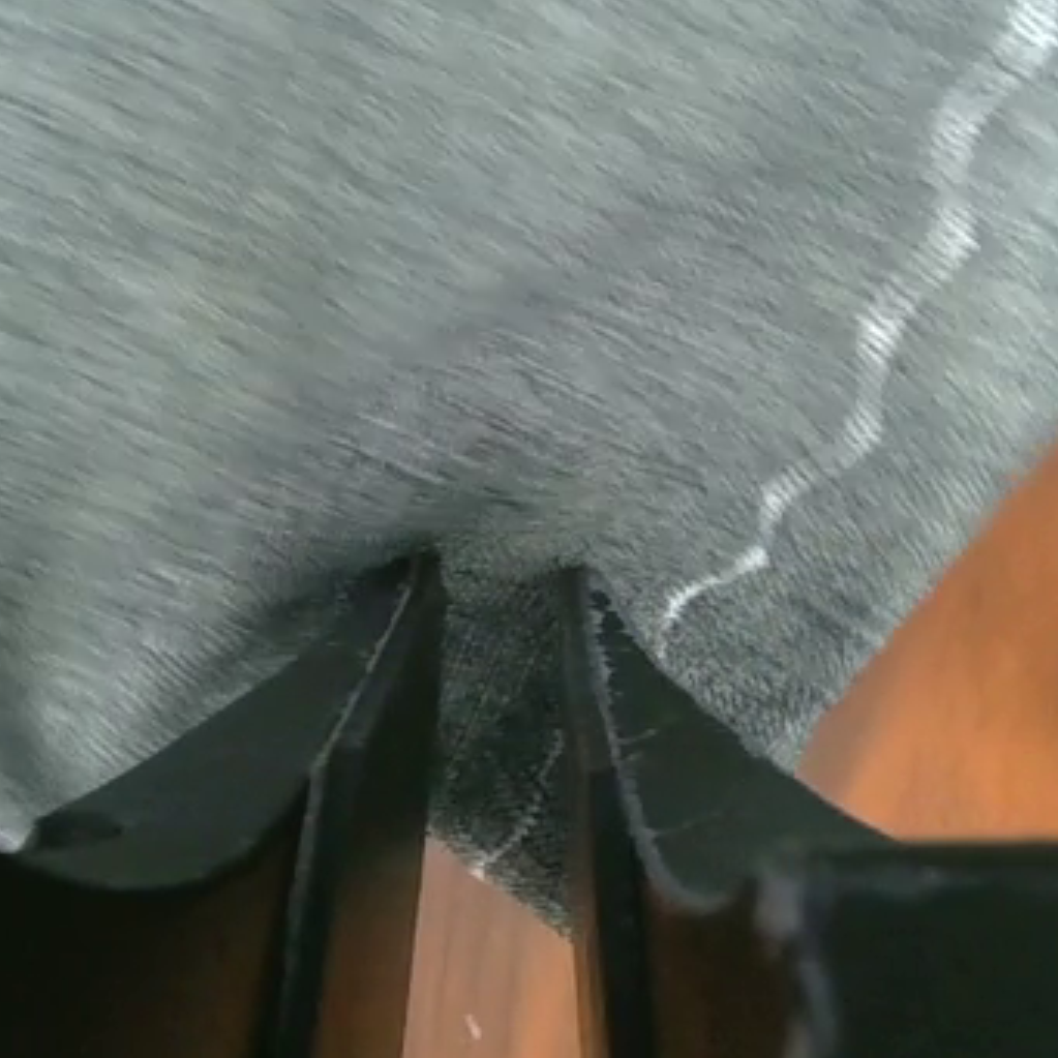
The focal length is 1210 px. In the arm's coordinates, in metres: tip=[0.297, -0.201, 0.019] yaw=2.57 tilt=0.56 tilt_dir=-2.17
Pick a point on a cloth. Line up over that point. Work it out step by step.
Cloth: at (212, 125)
Spot straight below the gripper: (499, 591)
Offset right in the picture ≈ -0.029 m
Offset up in the picture ≈ 0.056 m
Picture right, in the arm's axes = (cos(yaw), sin(yaw)) = (cos(2.57), sin(2.57)) = (-0.841, 0.541)
Picture up, in the arm's axes = (-sin(yaw), cos(yaw)) = (-0.541, -0.841)
Move = offset right * picture right + offset up * picture up = -0.029 * (-0.841, 0.541) + 0.056 * (-0.541, -0.841) = (-0.006, -0.063) m
New position = tip + move = (0.297, -0.201) + (-0.006, -0.063) = (0.291, -0.264) m
Length of the move = sqrt((-0.006)^2 + (-0.063)^2) = 0.063 m
Lined up before the move (within 0.02 m)? 0.063 >= 0.02, so no
